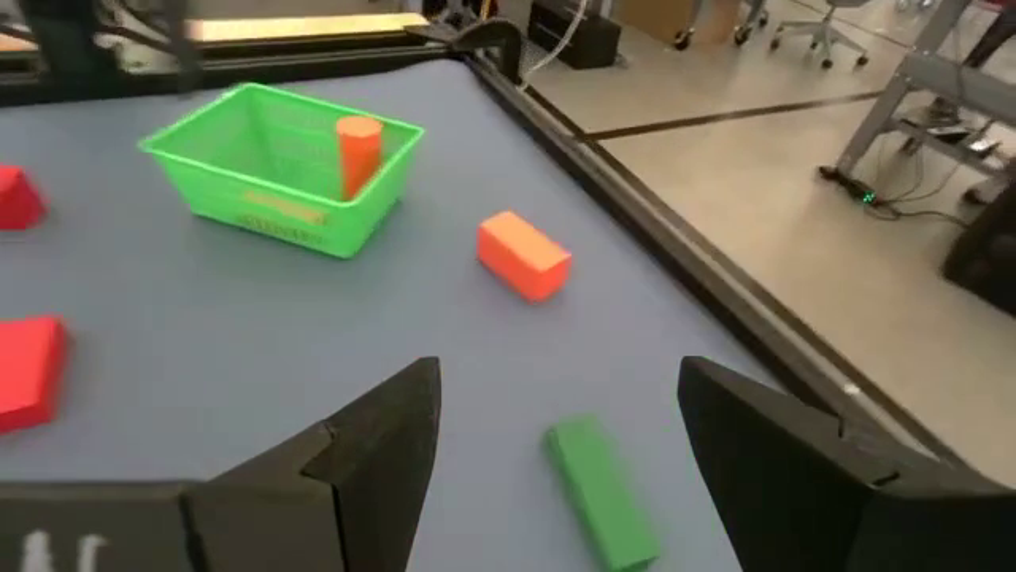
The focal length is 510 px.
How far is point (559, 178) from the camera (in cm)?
45.4
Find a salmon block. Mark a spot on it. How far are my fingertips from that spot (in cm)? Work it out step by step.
Where the fingertips would meet: at (561, 375), depth ~ 10.9 cm
Salmon block: at (524, 253), depth ~ 33.0 cm
Ahead = object depth - fingertip depth = 33.0 - 10.9 = 22.1 cm
Right of the fingertips ~ -0.2 cm
Down from the fingertips ~ -4.1 cm
Straight-line distance = sqrt(ahead**2 + right**2 + down**2) = sqrt(22.1**2 + (-0.2)**2 + (-4.1)**2) = 22.5 cm
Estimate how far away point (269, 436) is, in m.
0.251
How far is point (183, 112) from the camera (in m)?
0.453
